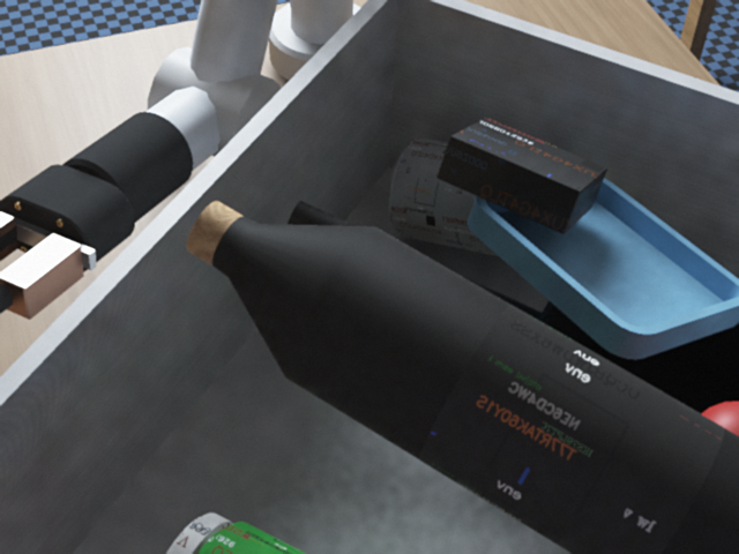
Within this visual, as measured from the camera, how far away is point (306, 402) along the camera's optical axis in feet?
2.662

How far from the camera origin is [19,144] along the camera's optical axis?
38.69 inches

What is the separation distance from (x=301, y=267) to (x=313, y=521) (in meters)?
0.233

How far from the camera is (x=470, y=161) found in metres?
0.734

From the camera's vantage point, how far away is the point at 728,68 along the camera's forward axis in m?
2.510

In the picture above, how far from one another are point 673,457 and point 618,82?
343 millimetres

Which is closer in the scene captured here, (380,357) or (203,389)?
(380,357)

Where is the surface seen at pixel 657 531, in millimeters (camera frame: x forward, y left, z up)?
(532, -126, -112)

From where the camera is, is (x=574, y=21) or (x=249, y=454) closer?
(x=249, y=454)

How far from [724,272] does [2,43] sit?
2.068 meters

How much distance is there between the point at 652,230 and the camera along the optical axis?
78.0 cm

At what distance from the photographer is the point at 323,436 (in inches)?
31.21

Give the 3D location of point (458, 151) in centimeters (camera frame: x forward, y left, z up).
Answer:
(73.6, -5.4, 7.6)

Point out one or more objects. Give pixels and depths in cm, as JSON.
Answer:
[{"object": "box", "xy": [522, 174], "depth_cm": 72.3}, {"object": "bottle", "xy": [480, 389], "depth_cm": 54.9}, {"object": "tray", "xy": [617, 274], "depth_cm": 74.2}]

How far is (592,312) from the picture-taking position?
679 mm

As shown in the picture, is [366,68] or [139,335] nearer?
[139,335]

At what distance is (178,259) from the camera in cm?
70.8

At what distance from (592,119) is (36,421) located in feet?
1.406
